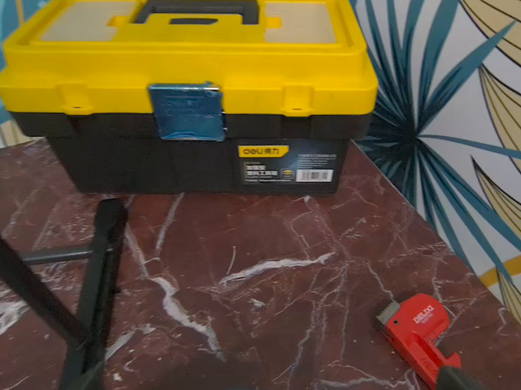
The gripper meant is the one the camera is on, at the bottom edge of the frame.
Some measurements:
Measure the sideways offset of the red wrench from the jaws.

0.130 m right

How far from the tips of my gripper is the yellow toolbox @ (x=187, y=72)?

Roughly 0.272 m

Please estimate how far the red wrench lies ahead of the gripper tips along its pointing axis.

Roughly 0.153 m

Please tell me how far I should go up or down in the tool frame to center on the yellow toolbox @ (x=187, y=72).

0.045 m up

